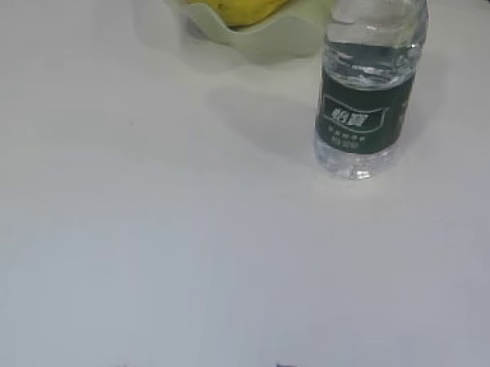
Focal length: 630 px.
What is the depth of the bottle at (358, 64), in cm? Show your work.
True span ≈ 5.7 cm
Opposite edges: (323, 55), (412, 78)
Apparent span = √((412 − 323)² + (78 − 55)²) = 92 px
Depth = focal length × true span / apparent span = 630 × 5.7 / 92 = 39.0 cm
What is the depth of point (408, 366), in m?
0.361
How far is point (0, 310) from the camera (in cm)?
40.5
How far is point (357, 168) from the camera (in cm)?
44.7
